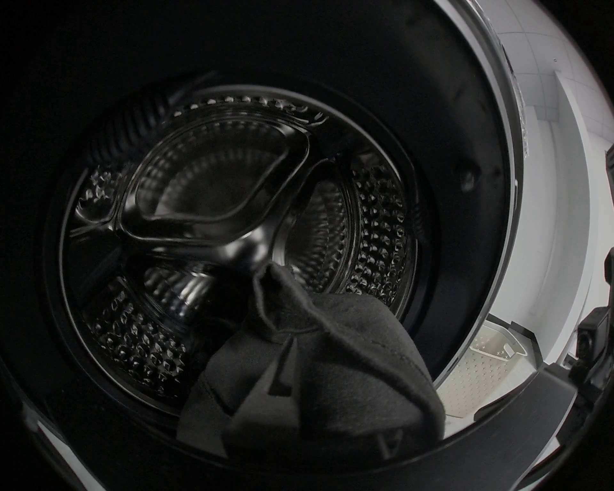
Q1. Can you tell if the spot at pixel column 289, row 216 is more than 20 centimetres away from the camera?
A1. Yes.

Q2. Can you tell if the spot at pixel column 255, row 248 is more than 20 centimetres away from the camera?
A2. Yes.

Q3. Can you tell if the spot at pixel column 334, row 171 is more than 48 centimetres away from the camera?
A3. No.

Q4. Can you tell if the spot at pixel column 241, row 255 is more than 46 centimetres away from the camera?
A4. No.

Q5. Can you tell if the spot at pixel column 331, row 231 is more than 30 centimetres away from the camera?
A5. Yes.

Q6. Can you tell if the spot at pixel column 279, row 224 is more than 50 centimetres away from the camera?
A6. No.

